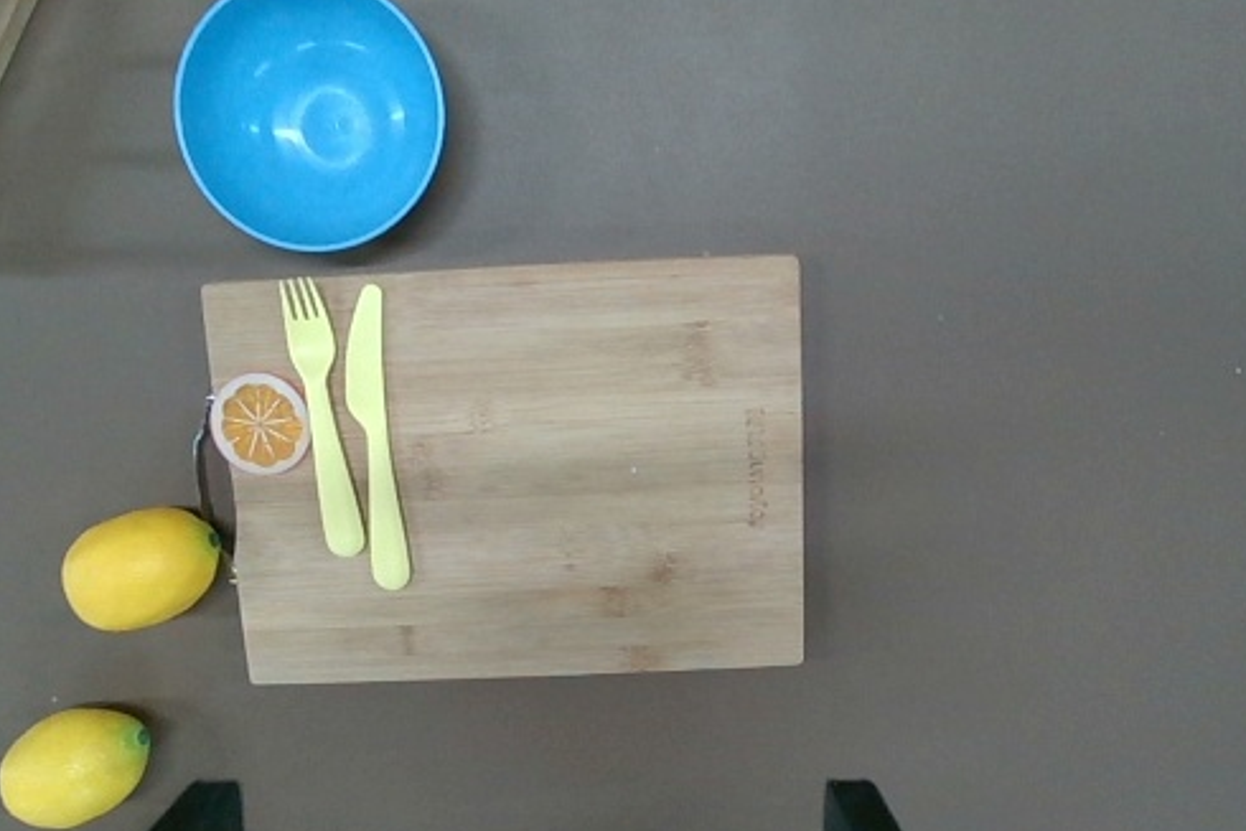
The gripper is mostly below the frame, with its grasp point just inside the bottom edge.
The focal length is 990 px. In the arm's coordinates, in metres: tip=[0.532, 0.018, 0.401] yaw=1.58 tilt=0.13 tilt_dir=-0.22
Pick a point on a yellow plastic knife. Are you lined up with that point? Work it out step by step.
Yellow plastic knife: pixel (367, 367)
Going straight down, the gripper lands at: (601, 389)
Error right in the picture ≈ -0.129 m
Error up in the picture ≈ 0.015 m
Picture right, in the arm's axes = (cos(yaw), sin(yaw)) = (cos(1.58), sin(1.58)) = (-0.009, 1.000)
Picture up, in the arm's axes = (-sin(yaw), cos(yaw)) = (-1.000, -0.009)
Move = error right × picture right + error up × picture up = -0.129 × (-0.009, 1.000) + 0.015 × (-1.000, -0.009) = (-0.014, -0.129) m
New position = tip + move = (0.532, 0.018) + (-0.014, -0.129) = (0.518, -0.111) m
Distance to move = √((-0.014)² + (-0.129)²) = 0.130 m
Lined up (within 0.02 m)? 0.130 ≥ 0.02, so no
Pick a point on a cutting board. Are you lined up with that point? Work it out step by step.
Cutting board: pixel (598, 433)
Going straight down, the gripper lands at: (601, 389)
Error right in the picture ≈ -0.001 m
Error up in the picture ≈ -0.025 m
Picture right, in the arm's axes = (cos(yaw), sin(yaw)) = (cos(1.58), sin(1.58)) = (-0.009, 1.000)
Picture up, in the arm's axes = (-sin(yaw), cos(yaw)) = (-1.000, -0.009)
Move = error right × picture right + error up × picture up = -0.001 × (-0.009, 1.000) + (-0.025) × (-1.000, -0.009) = (0.025, -0.001) m
New position = tip + move = (0.532, 0.018) + (0.025, -0.001) = (0.557, 0.017) m
Distance to move = √(0.025² + (-0.001)²) = 0.025 m
Lined up (within 0.02 m)? 0.025 ≥ 0.02, so no
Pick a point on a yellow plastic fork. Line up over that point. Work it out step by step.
Yellow plastic fork: pixel (311, 336)
Going straight down, the gripper lands at: (601, 389)
Error right in the picture ≈ -0.159 m
Error up in the picture ≈ 0.032 m
Picture right, in the arm's axes = (cos(yaw), sin(yaw)) = (cos(1.58), sin(1.58)) = (-0.009, 1.000)
Picture up, in the arm's axes = (-sin(yaw), cos(yaw)) = (-1.000, -0.009)
Move = error right × picture right + error up × picture up = -0.159 × (-0.009, 1.000) + 0.032 × (-1.000, -0.009) = (-0.031, -0.159) m
New position = tip + move = (0.532, 0.018) + (-0.031, -0.159) = (0.501, -0.141) m
Distance to move = √((-0.031)² + (-0.159)²) = 0.162 m
Lined up already (within 0.02 m)? 0.162 ≥ 0.02, so no
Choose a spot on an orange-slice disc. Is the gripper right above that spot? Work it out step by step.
Orange-slice disc: pixel (260, 412)
Going straight down, the gripper lands at: (601, 389)
Error right in the picture ≈ -0.191 m
Error up in the picture ≈ -0.009 m
Picture right, in the arm's axes = (cos(yaw), sin(yaw)) = (cos(1.58), sin(1.58)) = (-0.009, 1.000)
Picture up, in the arm's axes = (-sin(yaw), cos(yaw)) = (-1.000, -0.009)
Move = error right × picture right + error up × picture up = -0.191 × (-0.009, 1.000) + (-0.009) × (-1.000, -0.009) = (0.011, -0.191) m
New position = tip + move = (0.532, 0.018) + (0.011, -0.191) = (0.543, -0.173) m
Distance to move = √(0.011² + (-0.191)²) = 0.191 m
Lined up (within 0.02 m)? 0.191 ≥ 0.02, so no
